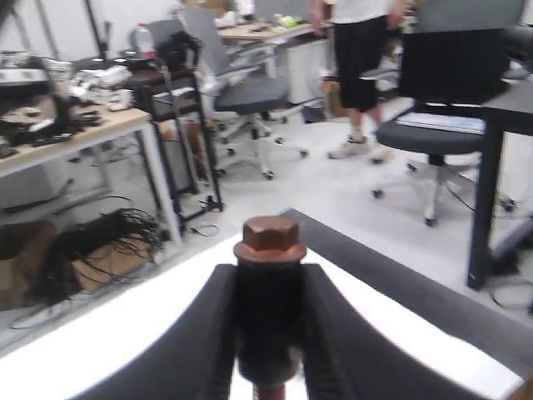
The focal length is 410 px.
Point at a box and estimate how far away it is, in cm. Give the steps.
Position in the image: (25, 242)
Edges: (27, 223), (27, 306)
Size in pixels = 306 - 223 = 83 px
True size ~ 41.4 cm
Depth = focal length * true size / size in pixels = 410 * 41.4 / 83 = 204.5 cm
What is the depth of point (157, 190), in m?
1.972
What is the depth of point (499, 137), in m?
1.232
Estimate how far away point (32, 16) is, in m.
3.535
